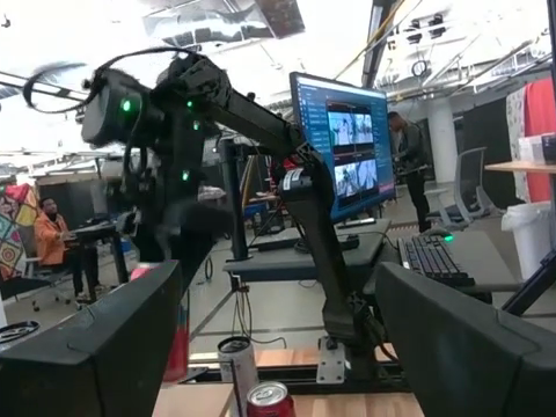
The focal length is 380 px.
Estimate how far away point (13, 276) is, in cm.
503.2
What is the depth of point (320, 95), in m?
1.063
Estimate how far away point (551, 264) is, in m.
0.567
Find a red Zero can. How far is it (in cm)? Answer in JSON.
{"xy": [269, 399], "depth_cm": 48.5}
